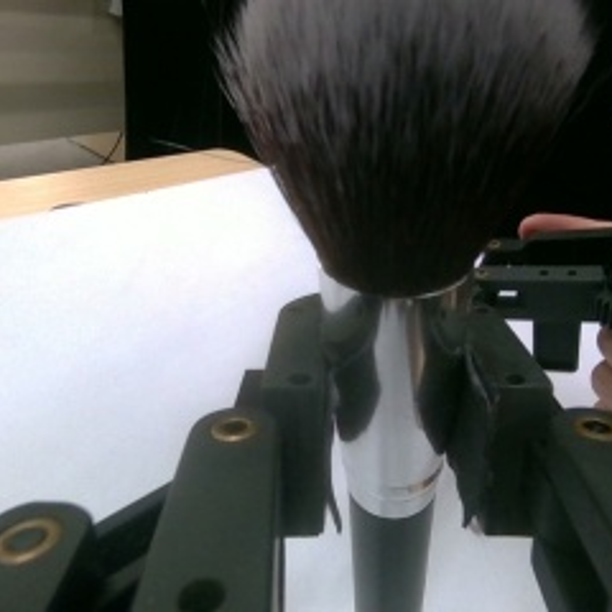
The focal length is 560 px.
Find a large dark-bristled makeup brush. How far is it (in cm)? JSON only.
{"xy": [401, 95], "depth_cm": 6.1}
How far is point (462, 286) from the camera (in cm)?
7.9
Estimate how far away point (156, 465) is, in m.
0.243
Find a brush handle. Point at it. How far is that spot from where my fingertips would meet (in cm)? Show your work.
Where the fingertips would meet: pixel (379, 342), depth ≈ 11.4 cm
Brush handle: pixel (388, 541), depth ≈ 10.6 cm
Forward = object depth − fingertip depth = 10.6 − 11.4 = -0.8 cm
Right of the fingertips ≈ 0.1 cm
Down from the fingertips ≈ 3.8 cm
Straight-line distance = √(forward² + right² + down²) = √((-0.8)² + 0.1² + 3.8²) = 3.9 cm
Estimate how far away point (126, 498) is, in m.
0.226
